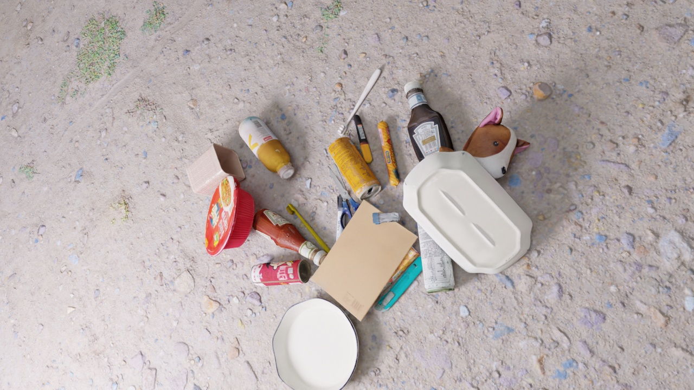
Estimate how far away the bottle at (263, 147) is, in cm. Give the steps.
Endpoints: (244, 119), (291, 177)
Actual size ≈ 18.2 cm
Size in pixels = √((291 − 244)² + (177 − 119)²) = 75 px
Focal length ≈ 500 px
Distance = focal length × actual size / size in pixels = 500 × 18.2 / 75 = 121.3 cm
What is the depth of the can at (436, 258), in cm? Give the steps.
Endpoints: (420, 226), (429, 292)
Actual size ≈ 13.4 cm
Size in pixels = √((429 − 420)² + (292 − 226)²) = 67 px
Distance = focal length × actual size / size in pixels = 500 × 13.4 / 67 = 100.0 cm
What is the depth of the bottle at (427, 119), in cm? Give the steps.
Endpoints: (412, 81), (435, 152)
Actual size ≈ 16.0 cm
Size in pixels = √((435 − 412)² + (152 − 81)²) = 75 px
Distance = focal length × actual size / size in pixels = 500 × 16.0 / 75 = 106.7 cm
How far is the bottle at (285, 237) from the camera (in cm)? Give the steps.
Endpoints: (254, 214), (323, 260)
Actual size ≈ 18.9 cm
Size in pixels = √((323 − 254)² + (260 − 214)²) = 83 px
Distance = focal length × actual size / size in pixels = 500 × 18.9 / 83 = 113.9 cm
